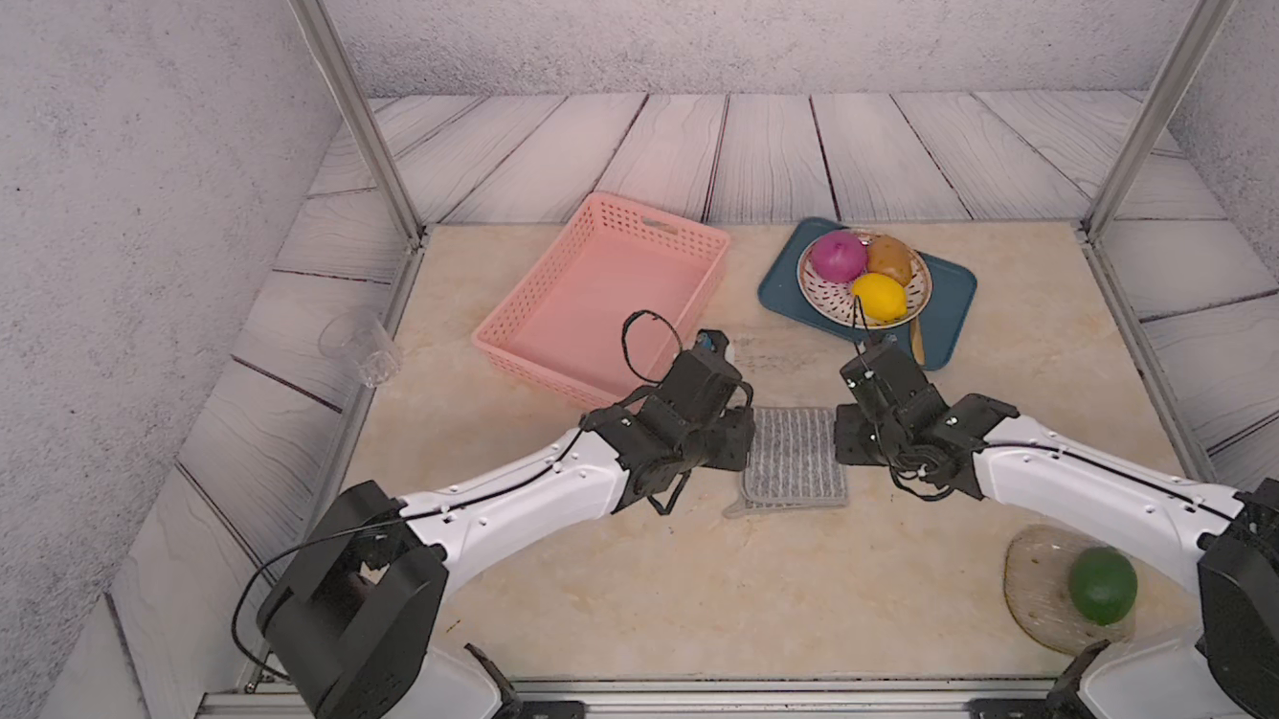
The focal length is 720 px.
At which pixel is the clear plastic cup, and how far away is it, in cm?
(362, 340), 104.8 cm
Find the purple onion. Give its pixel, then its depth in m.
(836, 257), 1.109 m
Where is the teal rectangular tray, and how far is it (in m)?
(781, 289), 1.143 m
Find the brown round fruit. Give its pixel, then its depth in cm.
(884, 253), 112.5 cm
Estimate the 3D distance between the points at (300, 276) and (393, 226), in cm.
30.0
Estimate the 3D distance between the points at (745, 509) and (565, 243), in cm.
49.3
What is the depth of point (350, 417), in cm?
106.0
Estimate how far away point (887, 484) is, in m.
0.936
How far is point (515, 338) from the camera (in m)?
1.082
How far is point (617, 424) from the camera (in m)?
0.632
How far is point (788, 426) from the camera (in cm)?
95.2
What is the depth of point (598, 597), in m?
0.846
